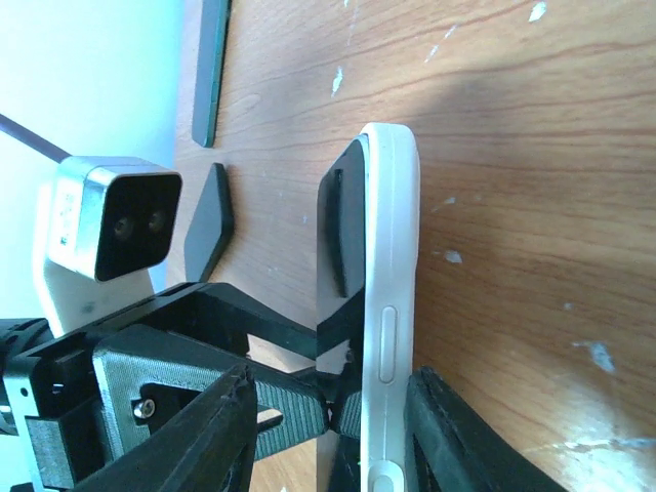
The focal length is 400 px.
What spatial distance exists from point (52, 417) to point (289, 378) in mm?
81

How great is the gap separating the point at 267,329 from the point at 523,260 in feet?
0.371

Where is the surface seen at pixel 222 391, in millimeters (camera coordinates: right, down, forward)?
(-20, 28, 76)

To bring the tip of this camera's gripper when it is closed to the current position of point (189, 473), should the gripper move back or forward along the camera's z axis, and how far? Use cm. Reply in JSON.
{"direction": "back", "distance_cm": 4.1}

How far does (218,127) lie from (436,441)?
0.342 metres

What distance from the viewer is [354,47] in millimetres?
179

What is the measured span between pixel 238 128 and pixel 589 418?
290 millimetres

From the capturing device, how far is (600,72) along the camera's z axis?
0.092 meters

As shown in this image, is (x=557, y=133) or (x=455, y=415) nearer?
(x=455, y=415)

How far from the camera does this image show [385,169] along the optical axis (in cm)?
9.4

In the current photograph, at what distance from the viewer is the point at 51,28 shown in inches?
20.40

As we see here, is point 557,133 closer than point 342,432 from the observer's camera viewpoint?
Yes

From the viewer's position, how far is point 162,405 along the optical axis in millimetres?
141

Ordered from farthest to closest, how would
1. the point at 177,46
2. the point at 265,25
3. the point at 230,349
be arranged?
1. the point at 177,46
2. the point at 265,25
3. the point at 230,349

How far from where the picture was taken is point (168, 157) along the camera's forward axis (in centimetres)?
61.9

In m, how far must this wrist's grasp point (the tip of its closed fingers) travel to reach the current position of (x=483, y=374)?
0.049

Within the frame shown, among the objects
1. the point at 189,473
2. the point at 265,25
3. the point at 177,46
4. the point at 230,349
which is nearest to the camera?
the point at 189,473

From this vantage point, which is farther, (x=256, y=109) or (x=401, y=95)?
(x=256, y=109)

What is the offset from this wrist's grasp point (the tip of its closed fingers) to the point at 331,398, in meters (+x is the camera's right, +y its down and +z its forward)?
(0.000, 0.018, 0.036)

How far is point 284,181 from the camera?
0.239m

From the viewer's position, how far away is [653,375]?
8.2 centimetres

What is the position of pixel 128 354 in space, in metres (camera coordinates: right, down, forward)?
(-0.067, 0.037, 0.133)

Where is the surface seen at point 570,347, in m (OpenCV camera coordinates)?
(0.059, 0.025, 0.096)

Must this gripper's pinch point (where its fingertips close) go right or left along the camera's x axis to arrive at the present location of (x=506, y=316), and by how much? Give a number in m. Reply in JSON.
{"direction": "right", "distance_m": 0.048}

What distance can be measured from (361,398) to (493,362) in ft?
0.138

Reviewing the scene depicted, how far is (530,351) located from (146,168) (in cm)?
14.9

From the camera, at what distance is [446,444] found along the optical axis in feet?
0.211
